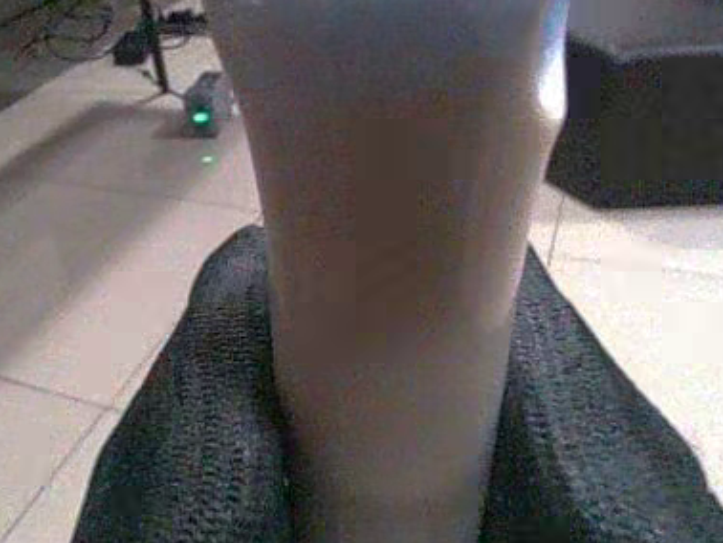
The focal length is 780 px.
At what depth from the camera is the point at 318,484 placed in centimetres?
6.5

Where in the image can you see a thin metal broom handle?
[398, 134]

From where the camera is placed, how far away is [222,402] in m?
0.065

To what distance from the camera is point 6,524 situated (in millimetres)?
892

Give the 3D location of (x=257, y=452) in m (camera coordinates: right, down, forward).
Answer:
(-0.008, 0.014, 0.062)

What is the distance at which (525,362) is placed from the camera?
7.1 cm

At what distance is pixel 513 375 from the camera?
7.1 cm

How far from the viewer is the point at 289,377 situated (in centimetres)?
6.3

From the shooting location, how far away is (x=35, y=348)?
112.1cm

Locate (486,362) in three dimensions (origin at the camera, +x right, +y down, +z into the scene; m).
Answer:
(0.010, 0.007, 0.062)

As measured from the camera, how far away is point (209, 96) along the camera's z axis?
1.607 meters
